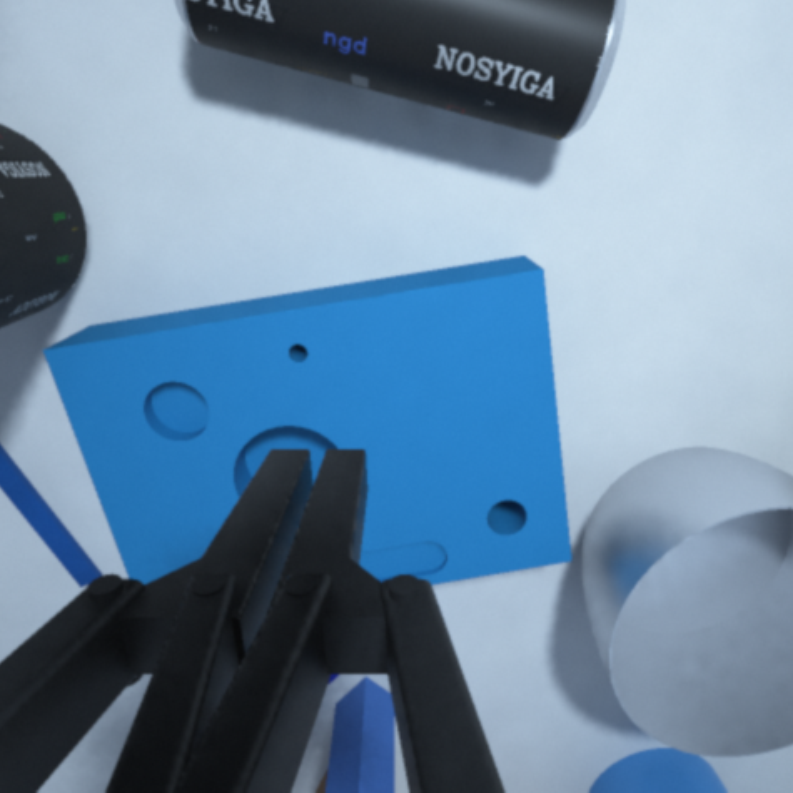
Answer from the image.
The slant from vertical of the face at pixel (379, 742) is 0°.
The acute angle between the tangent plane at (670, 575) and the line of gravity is 90°.
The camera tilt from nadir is 20°.
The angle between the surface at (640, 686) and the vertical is 4°.
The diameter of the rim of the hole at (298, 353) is 7mm.
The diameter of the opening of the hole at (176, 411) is 24mm.
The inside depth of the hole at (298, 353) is 13mm.
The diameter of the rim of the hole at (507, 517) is 17mm.
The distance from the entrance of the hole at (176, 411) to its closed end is 8mm.
